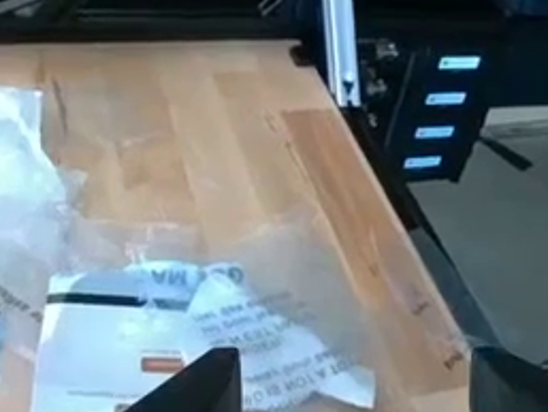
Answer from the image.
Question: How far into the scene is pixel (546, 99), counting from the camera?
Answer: ~82.2 in

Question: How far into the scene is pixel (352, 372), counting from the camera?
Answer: ~15.2 in

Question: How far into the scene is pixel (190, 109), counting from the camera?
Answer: ~21.7 in

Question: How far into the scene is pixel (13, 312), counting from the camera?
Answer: ~15.0 in

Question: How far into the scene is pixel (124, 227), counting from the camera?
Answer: ~17.6 in

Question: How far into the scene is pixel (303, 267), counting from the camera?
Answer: ~17.4 in

